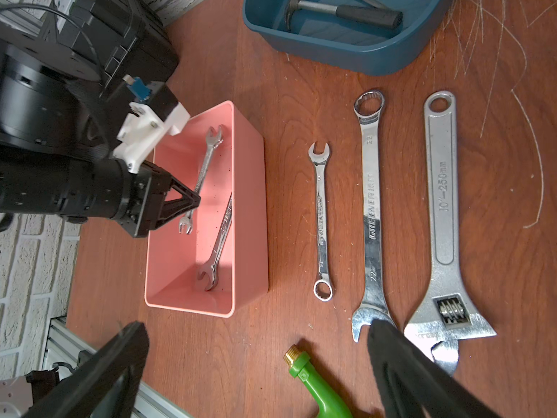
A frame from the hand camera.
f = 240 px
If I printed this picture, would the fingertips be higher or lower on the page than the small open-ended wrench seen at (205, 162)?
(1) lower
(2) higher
(1)
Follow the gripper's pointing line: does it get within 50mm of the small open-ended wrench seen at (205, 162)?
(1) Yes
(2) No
(2)
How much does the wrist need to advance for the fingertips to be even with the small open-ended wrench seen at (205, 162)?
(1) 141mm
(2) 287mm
(2)
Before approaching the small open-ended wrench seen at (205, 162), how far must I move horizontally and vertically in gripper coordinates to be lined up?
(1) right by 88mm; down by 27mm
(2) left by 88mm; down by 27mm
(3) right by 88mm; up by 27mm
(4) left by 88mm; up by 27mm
(2)
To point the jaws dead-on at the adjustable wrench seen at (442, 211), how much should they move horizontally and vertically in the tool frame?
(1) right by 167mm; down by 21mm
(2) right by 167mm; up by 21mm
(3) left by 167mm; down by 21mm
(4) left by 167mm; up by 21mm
(1)
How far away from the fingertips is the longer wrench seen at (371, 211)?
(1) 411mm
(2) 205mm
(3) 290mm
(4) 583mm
(2)
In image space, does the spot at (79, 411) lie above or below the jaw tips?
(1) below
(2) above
(1)
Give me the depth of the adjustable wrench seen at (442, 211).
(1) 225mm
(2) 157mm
(1)
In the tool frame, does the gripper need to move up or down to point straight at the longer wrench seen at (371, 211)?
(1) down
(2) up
(1)
